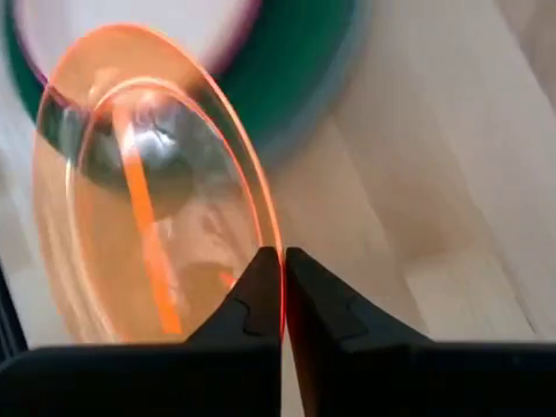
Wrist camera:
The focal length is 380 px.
How far does pixel <386, 77> lie from the point of view of this shot? (in centimetres) Tell me briefly. -> It's roughly 21.5 cm from the lens.
Is it the case that pixel <44, 63> is closer to the camera than pixel <425, 172>? -> Nope.
If I drew a straight line from pixel <544, 206> to pixel <386, 77>, how long would it be? (in centimetres) Tell me briefly. -> Around 10.1 cm, point to point.
Can you tell how much farther the camera is from pixel <448, 99> than from pixel <117, 294>? (in centimetres) Tell me briefly. -> I'd say 4.0 cm.
If I drew a straight line from pixel <44, 63> to pixel <117, 294>, how long would it be? (in centimetres) Tell me briefly. -> Roughly 18.4 cm.
